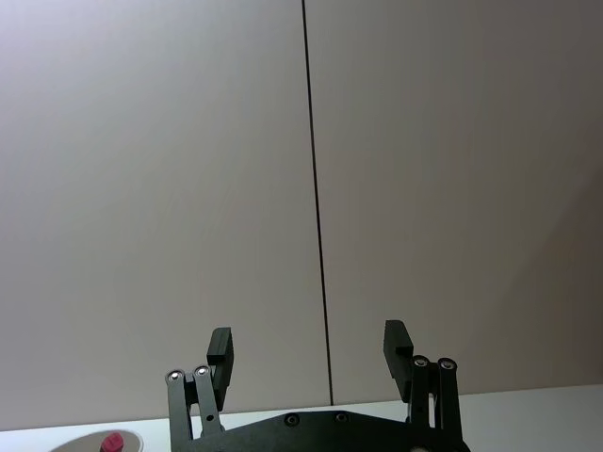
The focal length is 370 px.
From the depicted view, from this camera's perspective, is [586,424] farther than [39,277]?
No

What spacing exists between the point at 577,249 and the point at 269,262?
0.438 metres

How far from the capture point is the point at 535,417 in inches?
19.30

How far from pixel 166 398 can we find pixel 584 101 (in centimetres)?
73.5

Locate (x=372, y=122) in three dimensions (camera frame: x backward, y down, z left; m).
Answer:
(-0.516, -0.144, -0.102)

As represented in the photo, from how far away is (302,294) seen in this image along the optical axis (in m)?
0.544

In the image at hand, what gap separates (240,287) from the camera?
545 millimetres

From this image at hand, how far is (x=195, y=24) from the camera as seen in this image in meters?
0.506

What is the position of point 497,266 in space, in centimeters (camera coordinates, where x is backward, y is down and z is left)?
(-53.1, 5.7, -28.4)

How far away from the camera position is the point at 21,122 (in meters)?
0.520

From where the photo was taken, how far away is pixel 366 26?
0.499m

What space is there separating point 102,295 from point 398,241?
44.2cm

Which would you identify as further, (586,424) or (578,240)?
(578,240)

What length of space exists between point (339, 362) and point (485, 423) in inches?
8.13

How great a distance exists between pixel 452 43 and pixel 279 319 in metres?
0.455

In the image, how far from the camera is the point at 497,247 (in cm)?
52.8

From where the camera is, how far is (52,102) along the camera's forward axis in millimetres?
518

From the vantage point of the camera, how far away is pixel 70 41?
1.674 feet

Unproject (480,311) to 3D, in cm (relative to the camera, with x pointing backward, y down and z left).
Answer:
(-53.9, 12.4, -26.4)

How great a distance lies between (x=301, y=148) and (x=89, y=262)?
1.161 ft
